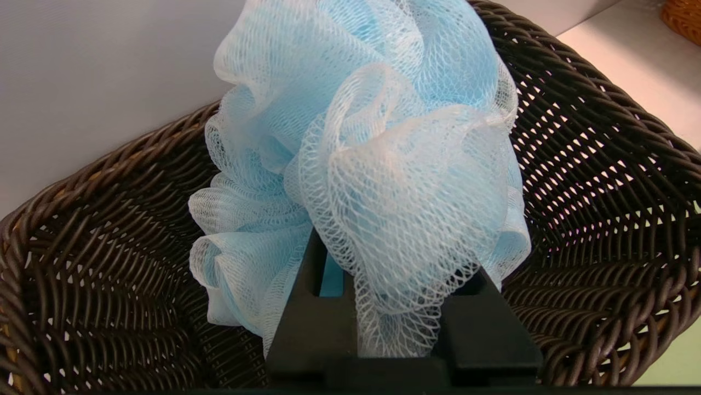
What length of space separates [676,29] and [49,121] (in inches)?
20.58

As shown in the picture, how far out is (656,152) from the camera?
173 mm

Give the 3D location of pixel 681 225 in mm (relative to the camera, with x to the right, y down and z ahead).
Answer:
(155, 12, 163)

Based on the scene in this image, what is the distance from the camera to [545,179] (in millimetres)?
229

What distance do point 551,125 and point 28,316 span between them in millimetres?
277

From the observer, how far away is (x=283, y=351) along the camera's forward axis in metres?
0.091

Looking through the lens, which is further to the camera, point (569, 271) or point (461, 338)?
point (569, 271)

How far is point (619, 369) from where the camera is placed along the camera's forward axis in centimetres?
13.0

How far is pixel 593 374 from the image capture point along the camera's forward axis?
132mm

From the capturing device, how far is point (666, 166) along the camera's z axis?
0.562 ft

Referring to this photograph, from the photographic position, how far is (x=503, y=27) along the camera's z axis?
0.211m

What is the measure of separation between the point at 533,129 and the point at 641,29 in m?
0.264

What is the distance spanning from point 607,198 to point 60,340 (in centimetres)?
27.9

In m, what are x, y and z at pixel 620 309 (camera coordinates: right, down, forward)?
(0.118, 0.047, 0.152)

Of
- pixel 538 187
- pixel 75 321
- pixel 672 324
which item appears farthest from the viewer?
pixel 538 187

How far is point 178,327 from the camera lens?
21.8cm
